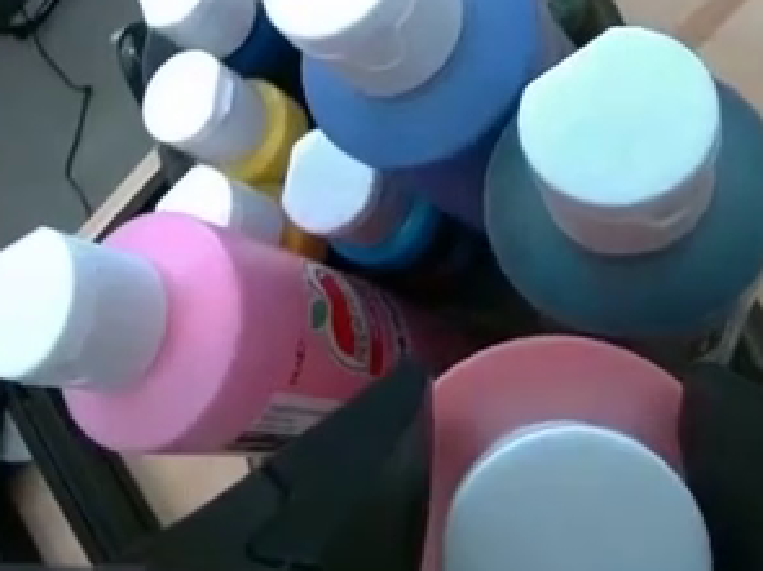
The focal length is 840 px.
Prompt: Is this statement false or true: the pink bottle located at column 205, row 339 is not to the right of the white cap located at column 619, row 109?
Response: true

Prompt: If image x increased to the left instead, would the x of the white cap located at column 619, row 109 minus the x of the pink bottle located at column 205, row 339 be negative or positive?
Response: negative

